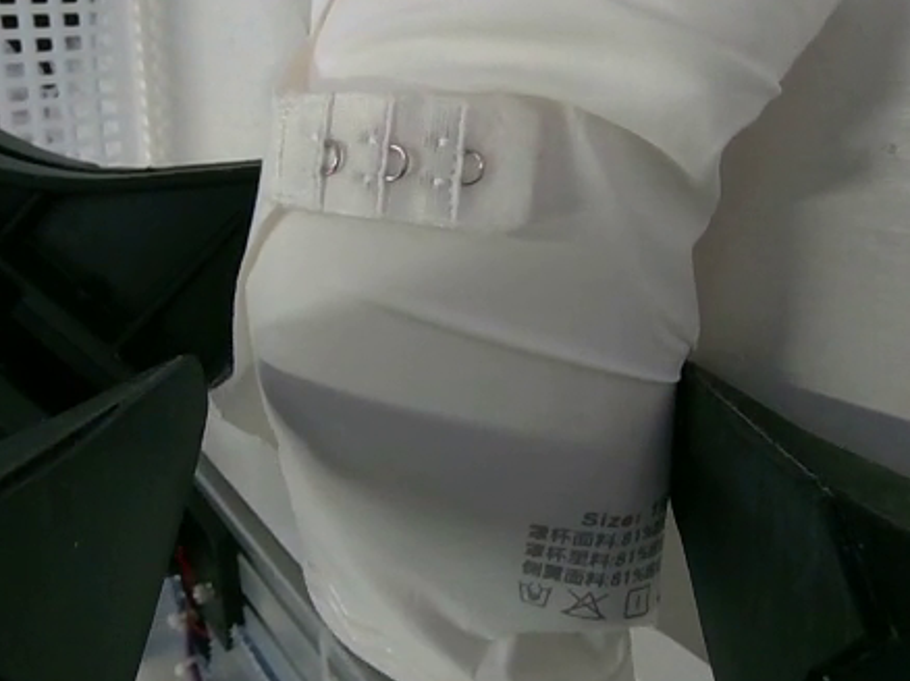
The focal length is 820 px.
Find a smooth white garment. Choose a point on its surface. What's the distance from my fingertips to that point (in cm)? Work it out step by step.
Where the fingertips would meet: pixel (428, 377), depth ≈ 14.9 cm
Smooth white garment: pixel (462, 389), depth ≈ 12.0 cm
Ahead = object depth - fingertip depth = 12.0 - 14.9 = -2.9 cm
Right of the fingertips ≈ 0.6 cm
Down from the fingertips ≈ -0.2 cm
Distance = sqrt(ahead^2 + right^2 + down^2) = sqrt((-2.9)^2 + 0.6^2 + (-0.2)^2) = 3.0 cm
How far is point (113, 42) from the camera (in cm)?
39.3
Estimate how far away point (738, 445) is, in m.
0.106
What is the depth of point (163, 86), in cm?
39.2
